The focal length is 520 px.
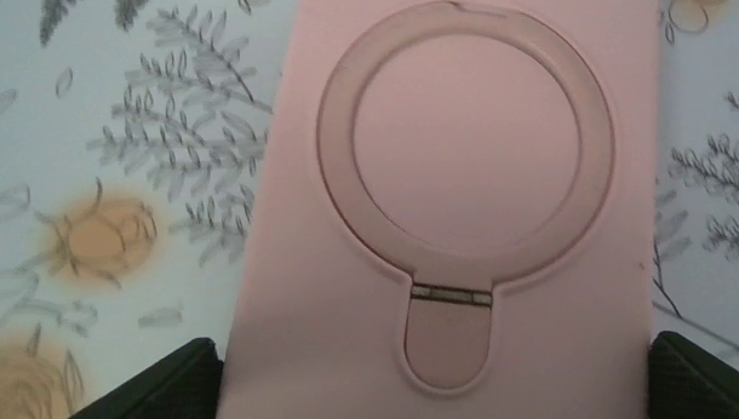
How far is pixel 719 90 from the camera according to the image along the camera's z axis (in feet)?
0.350

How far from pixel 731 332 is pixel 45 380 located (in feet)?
0.457

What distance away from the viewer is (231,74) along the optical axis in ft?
0.402

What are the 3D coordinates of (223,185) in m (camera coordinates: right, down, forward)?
(-0.031, -0.005, 0.118)

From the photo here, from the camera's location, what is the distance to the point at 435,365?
0.295 feet

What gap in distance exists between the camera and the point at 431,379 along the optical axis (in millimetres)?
89

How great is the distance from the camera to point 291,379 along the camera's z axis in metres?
0.092

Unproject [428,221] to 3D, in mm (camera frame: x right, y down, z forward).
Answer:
(11, 2, 95)

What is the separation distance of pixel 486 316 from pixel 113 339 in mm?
77

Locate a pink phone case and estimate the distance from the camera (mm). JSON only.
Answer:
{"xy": [459, 194], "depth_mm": 96}

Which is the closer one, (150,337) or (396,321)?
(396,321)

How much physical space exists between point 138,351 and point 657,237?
11.0cm

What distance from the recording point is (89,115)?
0.125 metres

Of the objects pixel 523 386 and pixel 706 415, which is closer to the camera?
pixel 706 415

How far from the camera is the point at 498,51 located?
0.332 feet

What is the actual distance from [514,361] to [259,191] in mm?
55

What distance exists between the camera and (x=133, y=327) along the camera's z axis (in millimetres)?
114

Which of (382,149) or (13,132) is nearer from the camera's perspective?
(382,149)
